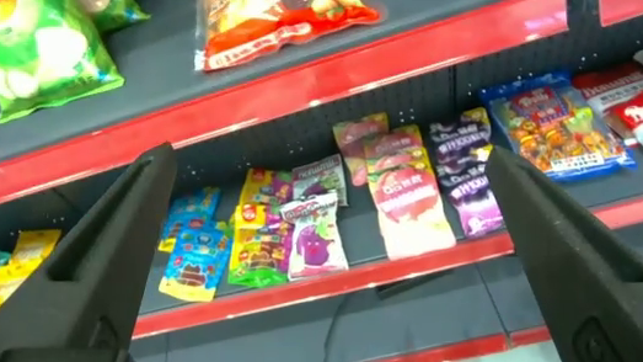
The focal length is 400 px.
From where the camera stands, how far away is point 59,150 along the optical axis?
397 millimetres

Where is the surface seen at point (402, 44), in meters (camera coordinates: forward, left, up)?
(0.354, -0.070, 0.117)

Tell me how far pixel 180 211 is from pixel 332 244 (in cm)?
33.8

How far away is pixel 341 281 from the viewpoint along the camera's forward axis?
2.193 feet

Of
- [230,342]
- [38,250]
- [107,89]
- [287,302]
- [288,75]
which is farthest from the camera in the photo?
[230,342]

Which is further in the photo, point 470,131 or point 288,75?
point 470,131

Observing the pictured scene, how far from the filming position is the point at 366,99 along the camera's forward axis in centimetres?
75.9

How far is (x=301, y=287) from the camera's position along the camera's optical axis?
67.6 centimetres

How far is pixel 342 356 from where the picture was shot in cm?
93.2

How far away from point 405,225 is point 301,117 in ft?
0.906

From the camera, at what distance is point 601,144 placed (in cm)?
66.0

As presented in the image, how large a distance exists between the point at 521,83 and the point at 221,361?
89.2 cm

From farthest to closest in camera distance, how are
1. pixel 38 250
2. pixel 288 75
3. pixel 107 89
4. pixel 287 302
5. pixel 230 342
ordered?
pixel 230 342
pixel 38 250
pixel 287 302
pixel 107 89
pixel 288 75

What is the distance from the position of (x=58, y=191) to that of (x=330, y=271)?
593mm

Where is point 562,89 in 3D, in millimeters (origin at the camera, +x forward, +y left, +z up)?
(736, -424, 161)

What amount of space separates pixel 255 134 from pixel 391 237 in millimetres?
321

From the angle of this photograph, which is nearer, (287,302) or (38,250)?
(287,302)

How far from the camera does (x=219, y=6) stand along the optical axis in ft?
1.261

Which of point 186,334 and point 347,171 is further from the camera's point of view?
point 186,334

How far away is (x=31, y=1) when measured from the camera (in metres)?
0.404

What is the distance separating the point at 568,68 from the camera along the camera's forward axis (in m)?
0.777

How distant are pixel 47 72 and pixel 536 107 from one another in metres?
0.731

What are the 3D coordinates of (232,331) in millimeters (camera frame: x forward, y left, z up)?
(1015, 223, -379)
